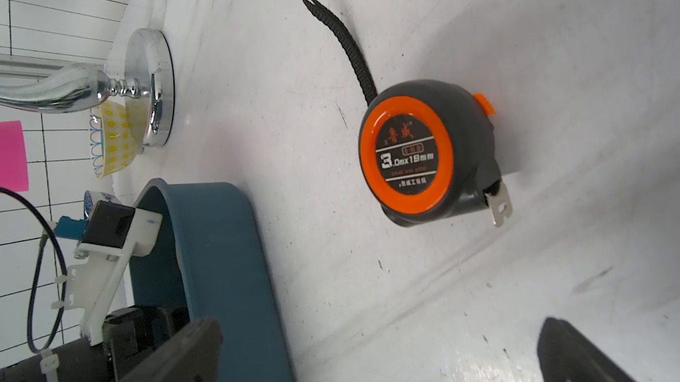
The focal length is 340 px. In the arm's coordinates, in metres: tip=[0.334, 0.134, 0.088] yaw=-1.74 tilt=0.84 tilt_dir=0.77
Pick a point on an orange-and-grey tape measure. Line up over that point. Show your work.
Orange-and-grey tape measure: pixel (412, 158)
Where the gripper would land: (491, 268)
Error right in the image ≈ -0.017 m
Error up in the image ≈ 0.047 m
Image right, in the arm's axes = (cos(yaw), sin(yaw)) = (cos(-1.74), sin(-1.74)) = (-0.168, -0.986)
Image up, in the arm's axes = (-sin(yaw), cos(yaw)) = (0.986, -0.168)
Move = error right × image right + error up × image up = -0.017 × (-0.168, -0.986) + 0.047 × (0.986, -0.168) = (0.049, 0.009) m
Goal = tip + move = (0.334, 0.134) + (0.049, 0.009) = (0.383, 0.143) m
Distance to move = √(0.049² + 0.009²) = 0.050 m
Lined up to begin with (within 0.02 m)? 0.050 ≥ 0.02, so no
